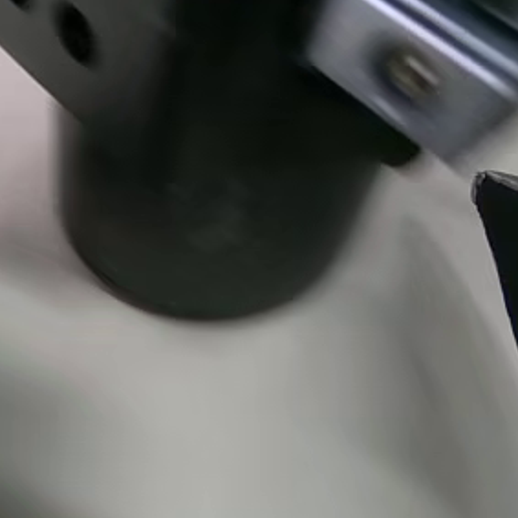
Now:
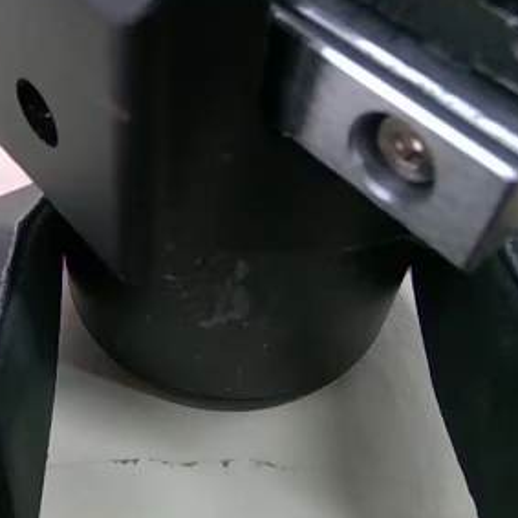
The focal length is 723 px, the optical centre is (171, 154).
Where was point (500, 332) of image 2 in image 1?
on the gripper
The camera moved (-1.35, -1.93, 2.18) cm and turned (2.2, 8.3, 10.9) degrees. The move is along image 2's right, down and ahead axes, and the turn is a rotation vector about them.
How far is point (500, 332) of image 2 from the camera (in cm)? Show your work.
Match in image 1: it moves with the camera, so can't triangulate
Depth by eye ≈ 6.7 cm
